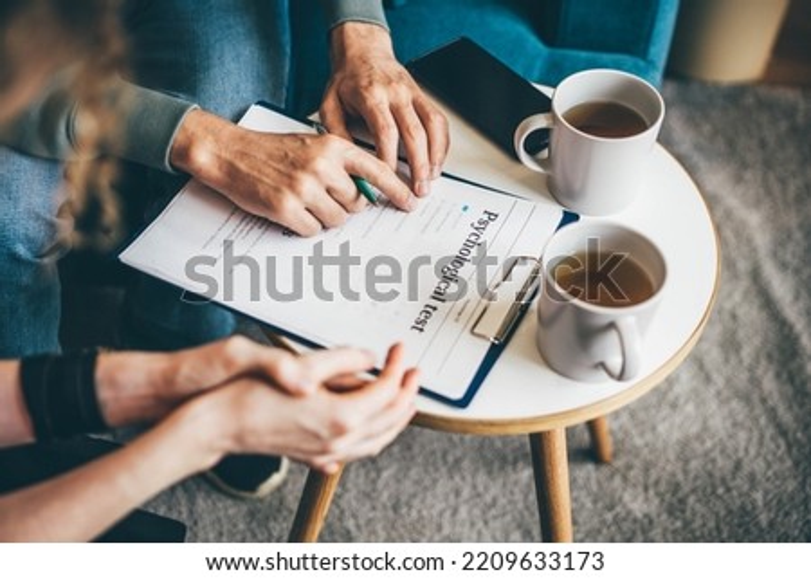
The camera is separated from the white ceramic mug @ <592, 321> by 81.6 cm.
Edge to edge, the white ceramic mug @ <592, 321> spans 7.1 cm.
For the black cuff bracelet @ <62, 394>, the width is 4.5 cm.
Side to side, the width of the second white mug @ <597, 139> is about 8.9 cm.
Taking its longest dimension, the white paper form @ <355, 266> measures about 28.1 cm.
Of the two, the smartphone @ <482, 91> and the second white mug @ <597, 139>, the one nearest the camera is the second white mug.
